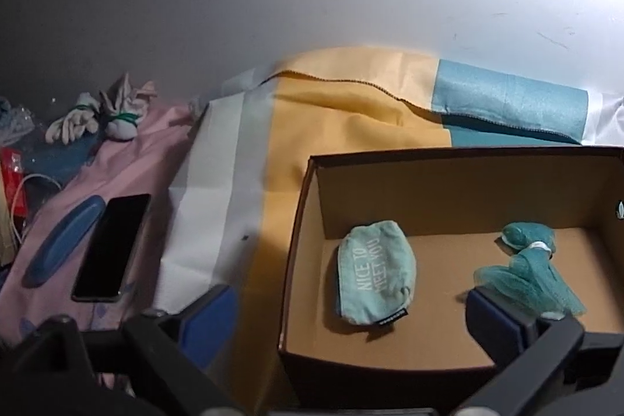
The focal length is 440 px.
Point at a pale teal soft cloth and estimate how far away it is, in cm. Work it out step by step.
Position in the image: (375, 255)
Edge pixels: (338, 272), (415, 274)
Size in pixels = sqrt((415 - 338)^2 + (274 - 272)^2) = 77 px
True size ≈ 7.2 cm
Depth = focal length * true size / size in pixels = 440 * 7.2 / 77 = 41.1 cm
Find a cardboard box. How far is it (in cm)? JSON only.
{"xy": [453, 200], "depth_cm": 42.8}
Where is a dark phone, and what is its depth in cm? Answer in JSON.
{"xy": [100, 279], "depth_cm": 44.7}
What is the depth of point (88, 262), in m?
0.466
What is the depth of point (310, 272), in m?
0.374
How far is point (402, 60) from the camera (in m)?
0.596
